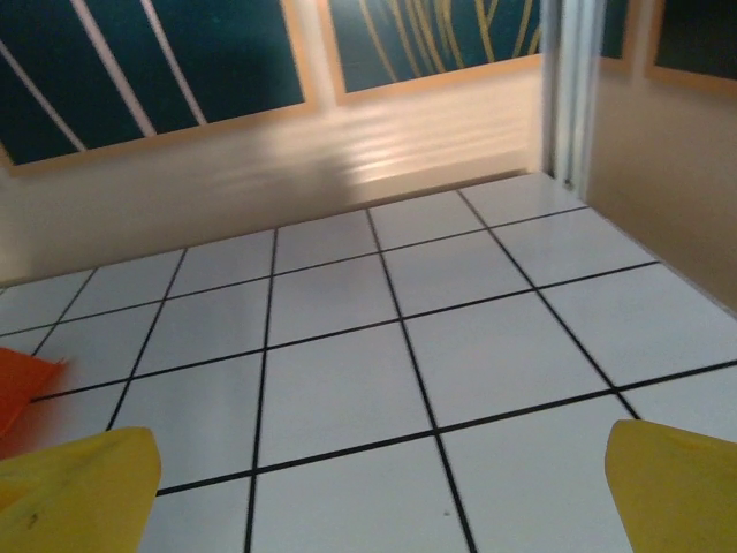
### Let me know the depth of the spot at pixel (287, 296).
14.9 in

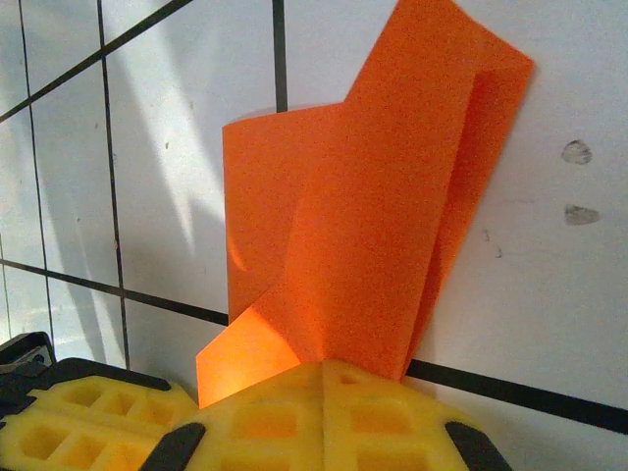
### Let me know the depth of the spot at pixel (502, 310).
2.7 in

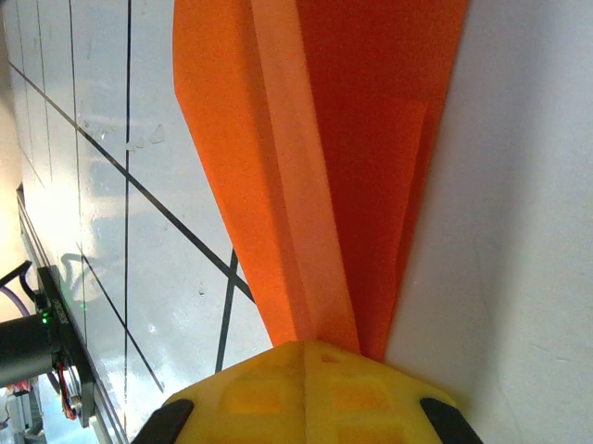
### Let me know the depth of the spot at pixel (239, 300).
4.7 in

